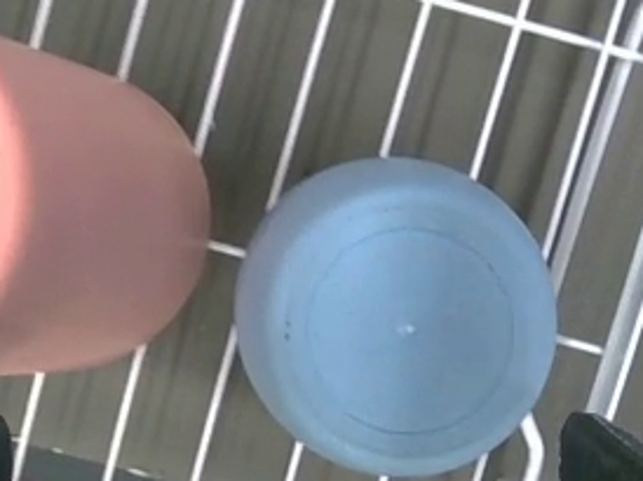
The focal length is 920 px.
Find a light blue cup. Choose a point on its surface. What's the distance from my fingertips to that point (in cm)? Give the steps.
Where the fingertips would meet: at (284, 433), depth ≈ 14.9 cm
Light blue cup: at (395, 313), depth ≈ 16.1 cm
Forward = object depth - fingertip depth = 16.1 - 14.9 = 1.2 cm
Right of the fingertips ≈ 1.9 cm
Down from the fingertips ≈ -1.9 cm
Distance = √(forward² + right² + down²) = √(1.2² + 1.9² + (-1.9)²) = 2.9 cm
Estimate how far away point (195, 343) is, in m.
0.314
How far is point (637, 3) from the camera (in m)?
0.306
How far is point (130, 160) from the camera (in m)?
0.192
